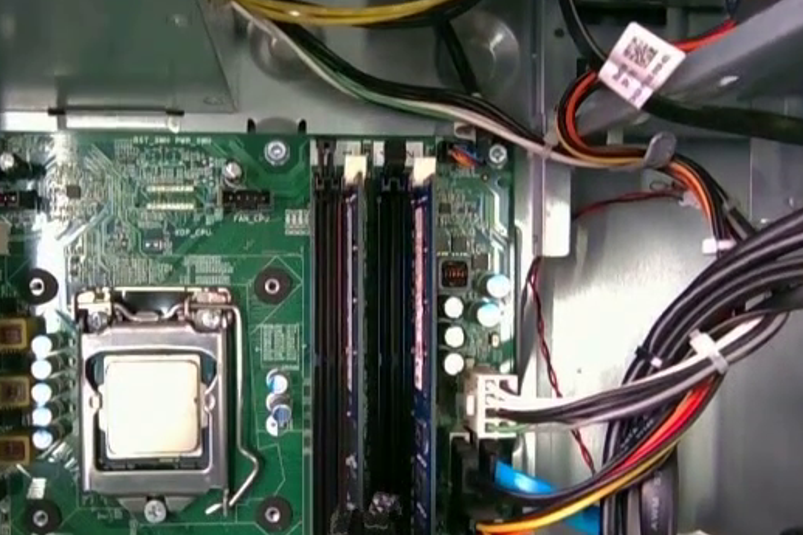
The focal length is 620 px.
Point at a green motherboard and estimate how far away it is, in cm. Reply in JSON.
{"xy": [141, 193], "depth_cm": 19.8}
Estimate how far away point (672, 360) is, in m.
0.160
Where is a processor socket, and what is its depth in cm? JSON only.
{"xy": [151, 413], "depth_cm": 19.4}
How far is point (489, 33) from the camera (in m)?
0.213
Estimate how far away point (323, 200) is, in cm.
19.9
